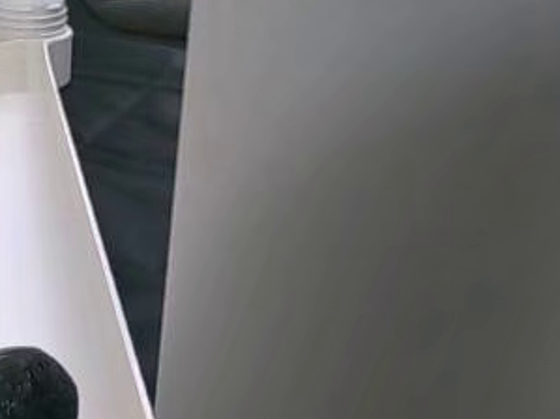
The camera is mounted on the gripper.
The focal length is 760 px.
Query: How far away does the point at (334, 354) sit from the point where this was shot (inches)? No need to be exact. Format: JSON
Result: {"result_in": 2}
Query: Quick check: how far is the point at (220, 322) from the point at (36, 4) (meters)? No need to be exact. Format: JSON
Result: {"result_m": 0.45}
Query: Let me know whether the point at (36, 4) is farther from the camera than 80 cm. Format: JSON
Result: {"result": false}
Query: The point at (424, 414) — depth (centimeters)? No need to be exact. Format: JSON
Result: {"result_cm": 6}
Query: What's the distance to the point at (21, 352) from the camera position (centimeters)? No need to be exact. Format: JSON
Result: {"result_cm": 9}
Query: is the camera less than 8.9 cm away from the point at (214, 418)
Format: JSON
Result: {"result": true}
